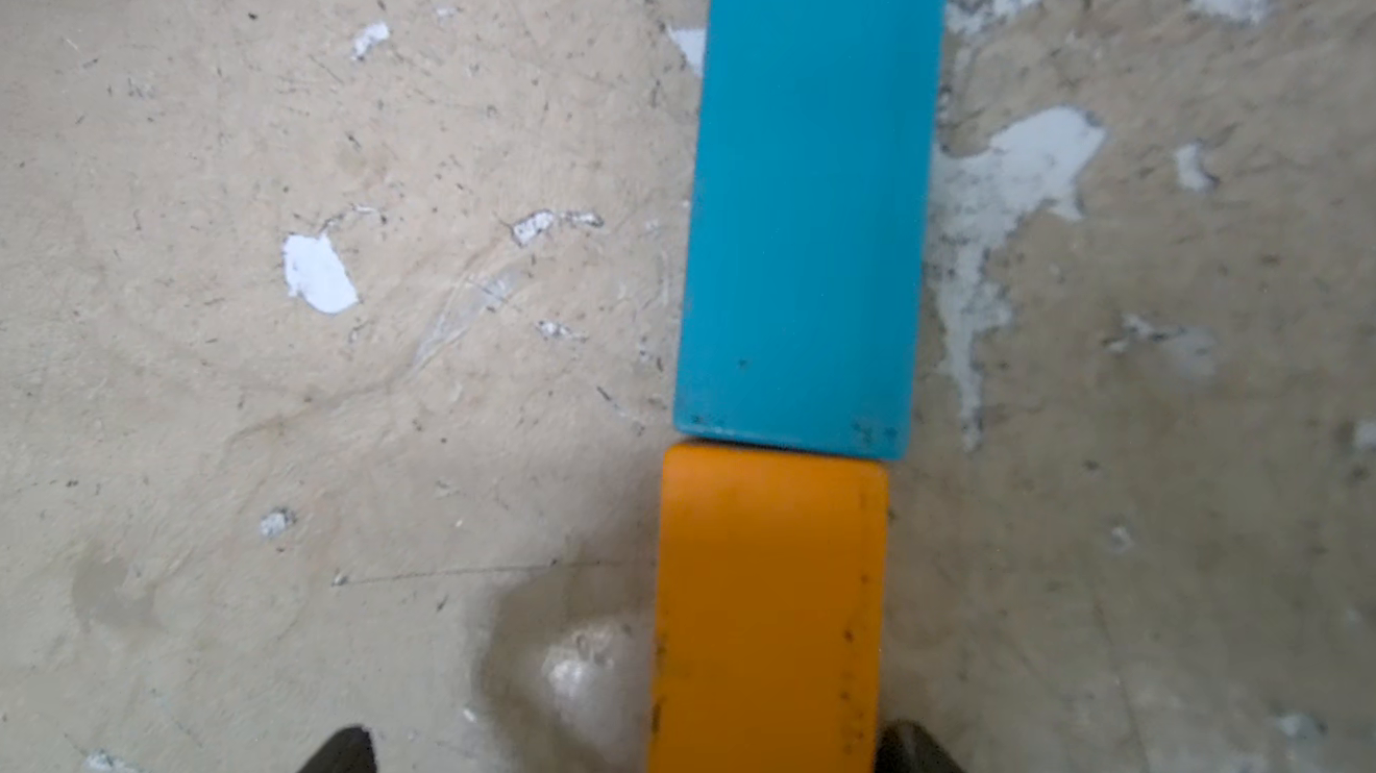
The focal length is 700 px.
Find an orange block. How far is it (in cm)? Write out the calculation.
Pixel: (763, 726)
Endpoints: (651, 717), (875, 729)
Span in the image = sqrt((875 - 651)^2 + (729 - 717)^2) = 224 px
True span: about 2.8 cm
Depth = focal length * true span / span in the image = 700 * 2.8 / 224 = 8.7 cm
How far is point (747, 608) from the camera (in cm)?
8.9
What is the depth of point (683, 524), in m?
0.092
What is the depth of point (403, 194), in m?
0.122
